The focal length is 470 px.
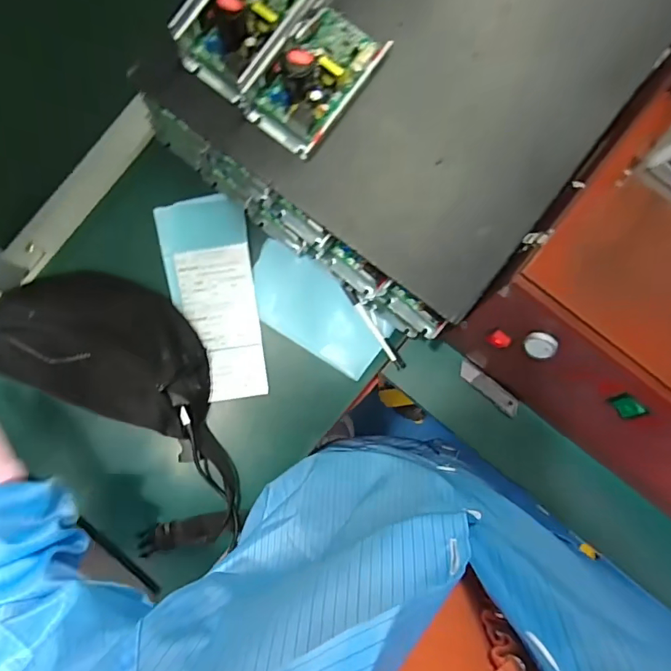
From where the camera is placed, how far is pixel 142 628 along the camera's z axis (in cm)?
23.5

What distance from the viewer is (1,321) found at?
0.505 meters

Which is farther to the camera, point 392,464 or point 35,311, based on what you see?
point 35,311

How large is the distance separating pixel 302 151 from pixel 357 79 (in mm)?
77

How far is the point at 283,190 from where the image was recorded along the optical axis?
1.480 feet

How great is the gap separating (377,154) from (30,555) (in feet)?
1.534

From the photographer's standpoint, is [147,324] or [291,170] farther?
[147,324]

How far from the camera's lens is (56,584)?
33.8 cm

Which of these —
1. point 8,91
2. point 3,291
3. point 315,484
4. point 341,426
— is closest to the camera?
point 315,484

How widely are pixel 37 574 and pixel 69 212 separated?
413 mm

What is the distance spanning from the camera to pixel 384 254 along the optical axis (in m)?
0.451

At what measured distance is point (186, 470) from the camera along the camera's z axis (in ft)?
1.848

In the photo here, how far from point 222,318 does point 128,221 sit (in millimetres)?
180

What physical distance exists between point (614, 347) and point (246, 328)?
372mm

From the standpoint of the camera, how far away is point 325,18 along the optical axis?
17.70 inches

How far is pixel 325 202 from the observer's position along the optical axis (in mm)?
455

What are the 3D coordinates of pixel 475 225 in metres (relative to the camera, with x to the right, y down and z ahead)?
(0.127, -0.100, 0.453)

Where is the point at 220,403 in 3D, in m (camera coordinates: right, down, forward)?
(-0.139, 0.082, 0.549)

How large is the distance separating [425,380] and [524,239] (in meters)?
0.188

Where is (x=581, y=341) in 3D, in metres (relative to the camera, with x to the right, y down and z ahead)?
(0.217, 0.007, 0.436)

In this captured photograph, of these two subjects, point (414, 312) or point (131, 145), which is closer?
point (414, 312)

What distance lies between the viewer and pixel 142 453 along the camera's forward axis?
54.8 cm

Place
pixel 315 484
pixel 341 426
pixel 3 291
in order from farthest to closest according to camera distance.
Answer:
1. pixel 341 426
2. pixel 3 291
3. pixel 315 484
